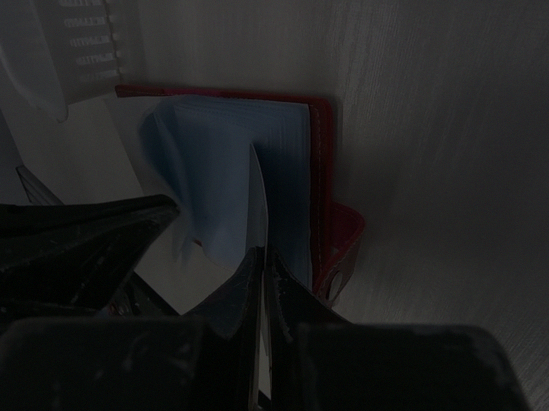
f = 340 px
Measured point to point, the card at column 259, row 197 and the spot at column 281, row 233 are 2.0cm apart.
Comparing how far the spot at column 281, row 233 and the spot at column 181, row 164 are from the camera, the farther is the spot at column 181, row 164.
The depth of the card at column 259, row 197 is 15.4cm.
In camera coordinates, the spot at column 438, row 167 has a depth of 10.5cm.
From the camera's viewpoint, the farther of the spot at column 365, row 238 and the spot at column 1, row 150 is the spot at column 1, row 150.
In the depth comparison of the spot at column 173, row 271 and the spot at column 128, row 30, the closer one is the spot at column 128, row 30.
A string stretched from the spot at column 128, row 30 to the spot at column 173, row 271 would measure 18.8cm.
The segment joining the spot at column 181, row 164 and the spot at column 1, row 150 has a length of 59.5cm.
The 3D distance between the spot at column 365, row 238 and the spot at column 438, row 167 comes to 4.2cm.
